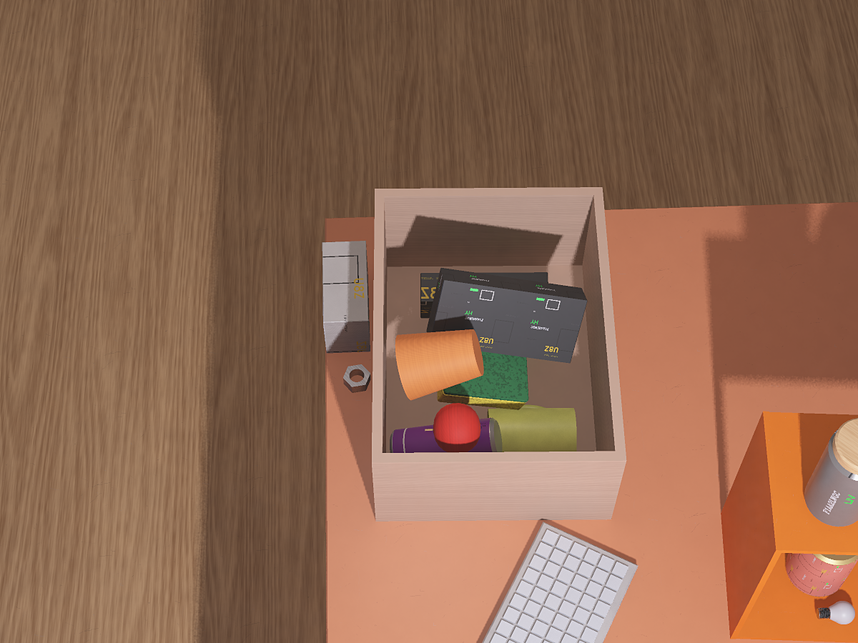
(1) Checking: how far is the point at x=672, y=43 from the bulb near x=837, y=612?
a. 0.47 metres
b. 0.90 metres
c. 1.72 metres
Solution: c
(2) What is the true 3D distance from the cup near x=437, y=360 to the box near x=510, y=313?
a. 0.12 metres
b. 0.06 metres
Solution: a
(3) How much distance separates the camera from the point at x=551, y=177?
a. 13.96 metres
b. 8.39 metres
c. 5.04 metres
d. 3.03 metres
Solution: d
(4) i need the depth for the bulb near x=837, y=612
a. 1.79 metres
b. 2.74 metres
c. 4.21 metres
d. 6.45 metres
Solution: a
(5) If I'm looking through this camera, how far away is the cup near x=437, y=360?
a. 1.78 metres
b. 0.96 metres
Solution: a
